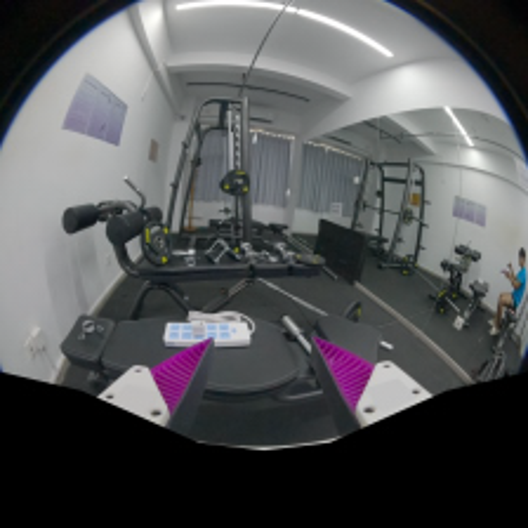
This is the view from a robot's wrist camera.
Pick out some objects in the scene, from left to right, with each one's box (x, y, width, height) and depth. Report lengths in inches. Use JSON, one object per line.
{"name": "black weight bench", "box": [106, 212, 215, 109], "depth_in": 29.5}
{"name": "black weight plate", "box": [141, 222, 31, 44], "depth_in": 41.2}
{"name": "white power strip", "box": [163, 321, 87, 25], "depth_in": 25.5}
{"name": "cable machine", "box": [165, 97, 87, 146], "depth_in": 82.2}
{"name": "gray curtain", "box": [196, 130, 94, 77], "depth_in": 181.3}
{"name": "gray curtain", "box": [297, 144, 66, 73], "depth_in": 199.5}
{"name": "black flat panel", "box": [314, 219, 54, 64], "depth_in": 112.0}

